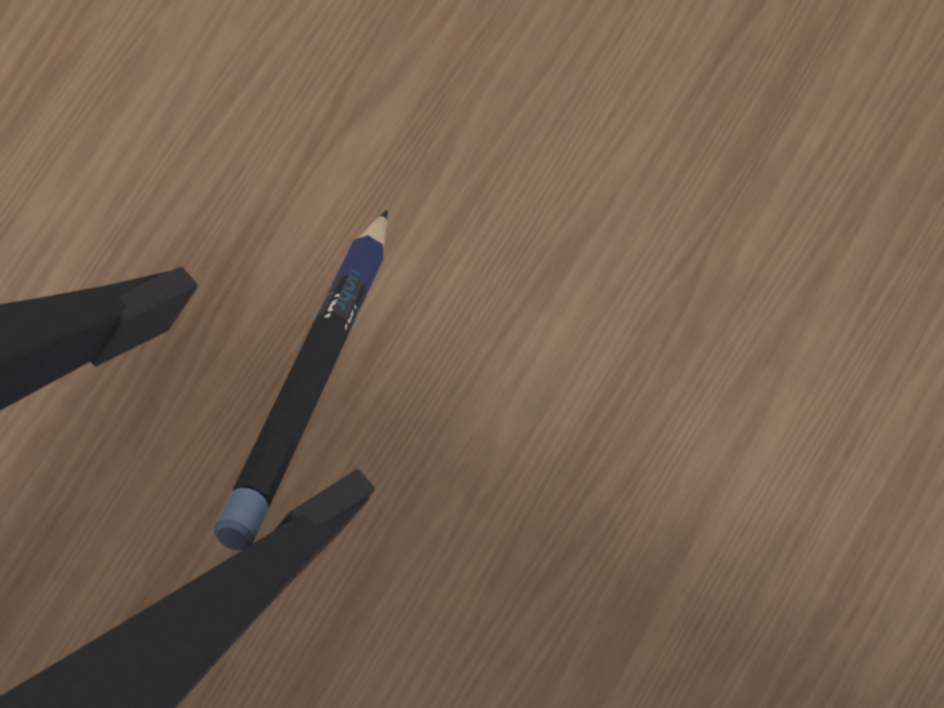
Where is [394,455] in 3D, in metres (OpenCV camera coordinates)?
(-0.060, 0.079, 1.503)

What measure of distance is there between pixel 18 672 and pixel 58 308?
1.16 meters

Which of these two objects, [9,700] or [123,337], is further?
[123,337]

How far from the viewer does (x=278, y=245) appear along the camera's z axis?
1.55m

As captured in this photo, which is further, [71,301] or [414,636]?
[414,636]

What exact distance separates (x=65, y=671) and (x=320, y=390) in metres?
0.10

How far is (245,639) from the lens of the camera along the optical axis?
4.796 feet

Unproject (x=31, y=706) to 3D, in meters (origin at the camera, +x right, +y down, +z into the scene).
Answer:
(-0.067, 0.053, 0.291)

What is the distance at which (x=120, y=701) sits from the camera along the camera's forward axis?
30.2 cm

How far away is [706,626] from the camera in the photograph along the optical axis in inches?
57.67

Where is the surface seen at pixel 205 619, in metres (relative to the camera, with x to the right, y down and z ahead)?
(-0.045, 0.045, 0.324)

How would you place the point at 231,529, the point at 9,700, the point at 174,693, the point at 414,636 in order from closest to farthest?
the point at 9,700 → the point at 174,693 → the point at 231,529 → the point at 414,636

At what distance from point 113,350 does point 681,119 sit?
1.25 meters

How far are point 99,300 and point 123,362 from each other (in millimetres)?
1183

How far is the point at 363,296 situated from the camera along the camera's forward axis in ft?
1.34

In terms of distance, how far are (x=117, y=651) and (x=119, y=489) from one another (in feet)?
3.96

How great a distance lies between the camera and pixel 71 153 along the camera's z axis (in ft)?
5.17

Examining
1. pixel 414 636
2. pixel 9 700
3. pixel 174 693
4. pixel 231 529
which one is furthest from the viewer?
pixel 414 636

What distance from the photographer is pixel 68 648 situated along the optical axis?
1460 mm

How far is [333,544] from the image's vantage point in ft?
4.87

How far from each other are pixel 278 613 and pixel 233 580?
45.27 inches

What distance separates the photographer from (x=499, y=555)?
1480 millimetres
